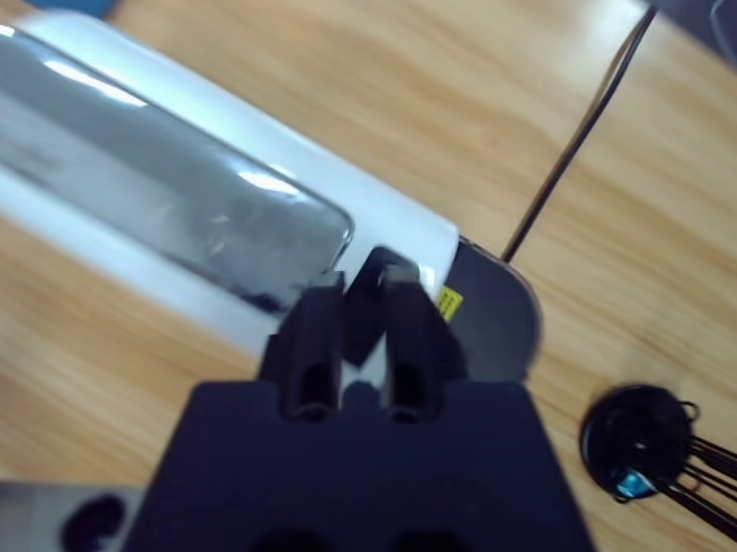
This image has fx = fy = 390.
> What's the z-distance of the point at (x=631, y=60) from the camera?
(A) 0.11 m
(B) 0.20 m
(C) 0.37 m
C
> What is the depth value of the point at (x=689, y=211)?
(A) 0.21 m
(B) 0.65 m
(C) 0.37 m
C
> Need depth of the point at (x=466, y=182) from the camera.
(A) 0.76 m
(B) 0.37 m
B
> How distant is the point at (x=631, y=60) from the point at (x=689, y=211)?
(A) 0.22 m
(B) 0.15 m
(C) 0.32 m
B
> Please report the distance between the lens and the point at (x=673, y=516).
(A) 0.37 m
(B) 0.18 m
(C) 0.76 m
A
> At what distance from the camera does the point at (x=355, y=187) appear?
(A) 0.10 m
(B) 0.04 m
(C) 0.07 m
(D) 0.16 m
D
